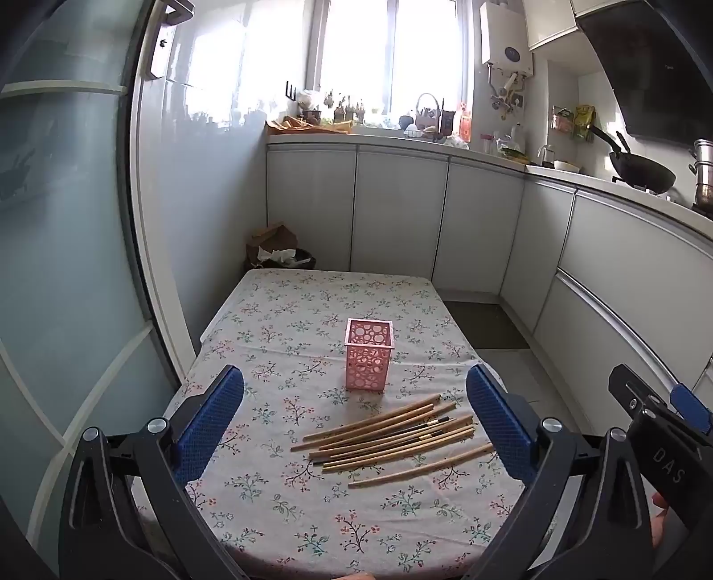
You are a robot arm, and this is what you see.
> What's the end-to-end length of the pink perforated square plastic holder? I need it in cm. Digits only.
12.0
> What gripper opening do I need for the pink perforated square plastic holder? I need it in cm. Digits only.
6.7
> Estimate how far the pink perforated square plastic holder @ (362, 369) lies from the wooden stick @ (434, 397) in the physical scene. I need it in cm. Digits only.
13.5
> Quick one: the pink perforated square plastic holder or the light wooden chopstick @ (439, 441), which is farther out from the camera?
pink perforated square plastic holder
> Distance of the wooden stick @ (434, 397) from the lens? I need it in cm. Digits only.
43.1
